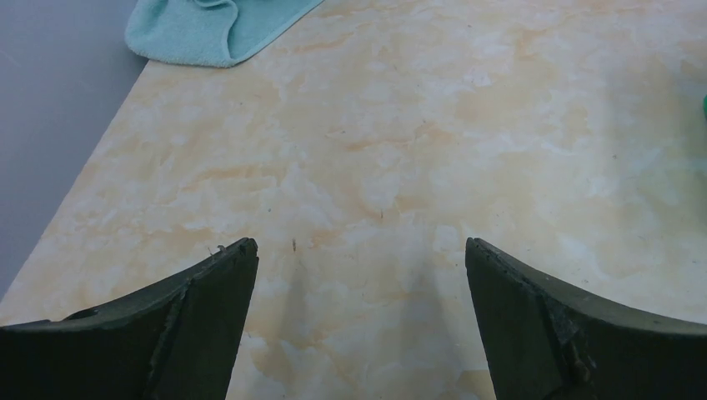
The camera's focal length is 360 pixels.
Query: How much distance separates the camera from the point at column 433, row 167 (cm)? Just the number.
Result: 22.9
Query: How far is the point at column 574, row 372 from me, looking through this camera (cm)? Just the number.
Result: 7.3
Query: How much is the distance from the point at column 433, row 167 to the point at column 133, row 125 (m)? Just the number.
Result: 0.278
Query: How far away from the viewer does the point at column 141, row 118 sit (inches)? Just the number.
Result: 13.1
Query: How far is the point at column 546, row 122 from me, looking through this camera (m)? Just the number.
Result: 0.228
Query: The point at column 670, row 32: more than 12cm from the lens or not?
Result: Yes.
